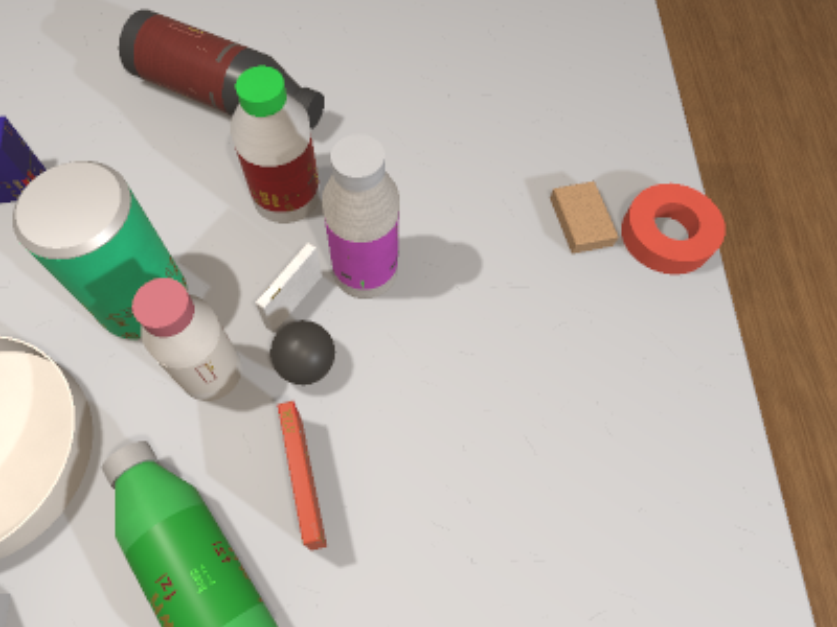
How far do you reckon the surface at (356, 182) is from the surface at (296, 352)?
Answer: 11.5 cm.
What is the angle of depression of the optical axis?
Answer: 65 deg.
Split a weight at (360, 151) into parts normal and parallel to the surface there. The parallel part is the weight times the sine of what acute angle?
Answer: 0 deg.
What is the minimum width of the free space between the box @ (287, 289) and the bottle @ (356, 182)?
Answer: 0.9 cm.
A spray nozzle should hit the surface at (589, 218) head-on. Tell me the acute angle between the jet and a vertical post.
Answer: 0 deg.
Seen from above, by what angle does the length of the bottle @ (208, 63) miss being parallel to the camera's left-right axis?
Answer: 26 deg.
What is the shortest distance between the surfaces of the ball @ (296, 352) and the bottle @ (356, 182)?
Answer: 3.9 cm.
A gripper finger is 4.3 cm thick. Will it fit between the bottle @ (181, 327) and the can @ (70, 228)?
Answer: No.
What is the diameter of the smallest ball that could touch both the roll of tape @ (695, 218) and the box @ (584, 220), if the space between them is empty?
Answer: 0.9 cm.
